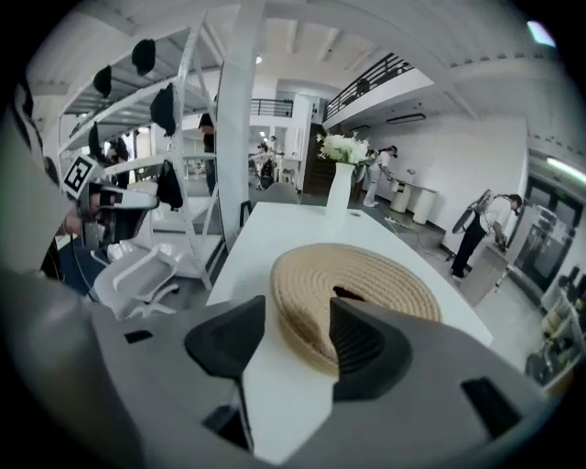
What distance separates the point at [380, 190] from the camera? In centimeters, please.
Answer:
I'd estimate 366.3 cm.
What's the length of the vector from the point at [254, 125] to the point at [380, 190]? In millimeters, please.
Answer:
About 5348 mm apart.
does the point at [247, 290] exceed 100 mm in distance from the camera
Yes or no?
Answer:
yes
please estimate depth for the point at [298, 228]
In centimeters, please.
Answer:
Looks like 47.3 cm.
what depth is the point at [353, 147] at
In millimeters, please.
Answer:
Around 426 mm.
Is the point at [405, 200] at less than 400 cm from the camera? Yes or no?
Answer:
yes
